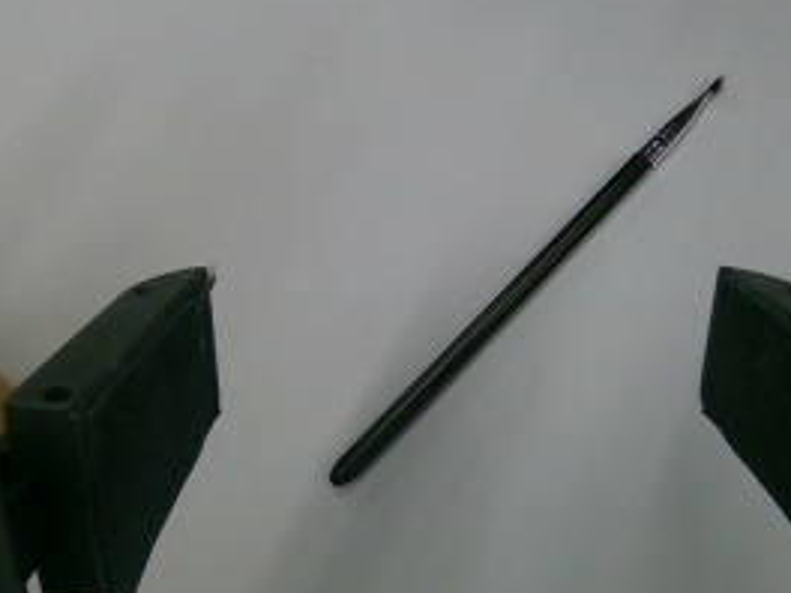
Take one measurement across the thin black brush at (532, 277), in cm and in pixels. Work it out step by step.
Real size ≈ 14.6 cm
Endpoints: (334, 483), (721, 82)
Apparent size = sqrt((721 - 334)^2 + (483 - 82)^2) = 557 px
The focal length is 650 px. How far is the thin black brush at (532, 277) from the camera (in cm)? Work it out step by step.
Distance = focal length * real size / apparent size = 650 * 14.6 / 557 = 17.0 cm
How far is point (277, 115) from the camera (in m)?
0.192
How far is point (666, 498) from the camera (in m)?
0.139
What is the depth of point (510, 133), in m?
0.179
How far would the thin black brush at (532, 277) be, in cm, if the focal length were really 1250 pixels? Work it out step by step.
Distance = focal length * real size / apparent size = 1250 * 14.6 / 557 = 32.8 cm
